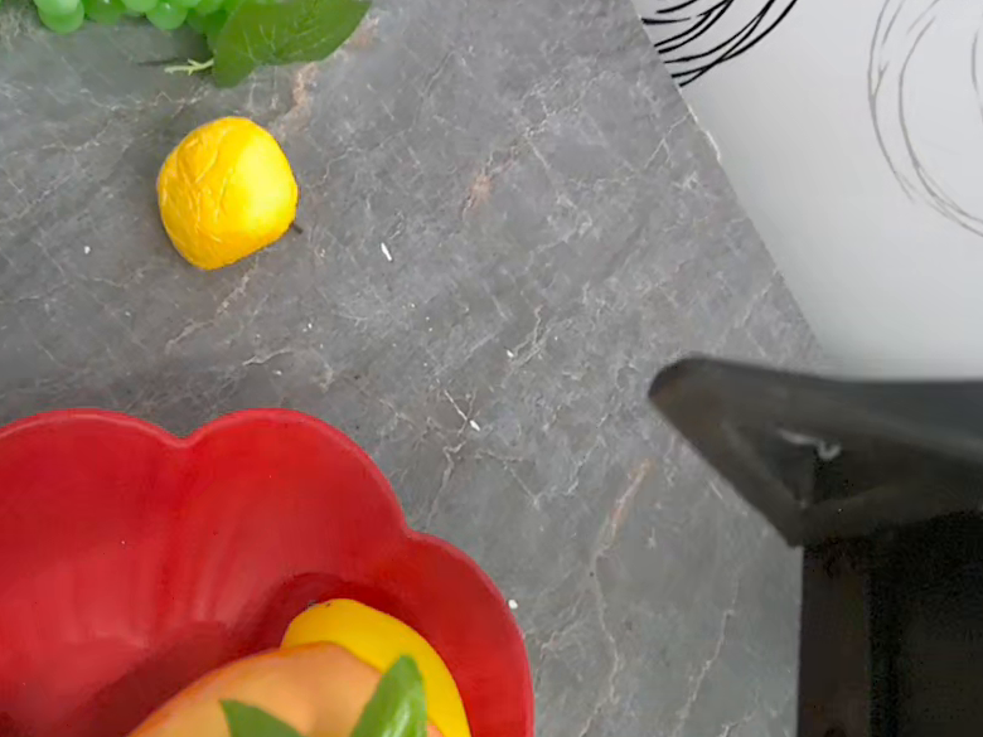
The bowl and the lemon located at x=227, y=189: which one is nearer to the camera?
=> The bowl
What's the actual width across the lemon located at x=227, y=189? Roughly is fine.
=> 53 mm
